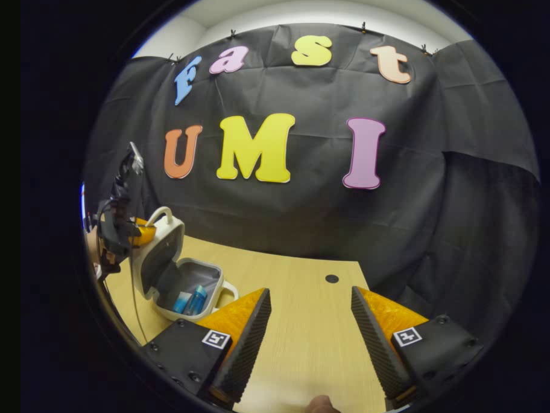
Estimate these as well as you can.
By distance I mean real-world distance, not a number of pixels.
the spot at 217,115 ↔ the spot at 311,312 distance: 98.2 centimeters
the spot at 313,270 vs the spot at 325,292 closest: The spot at 325,292
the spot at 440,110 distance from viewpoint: 52.2 centimeters
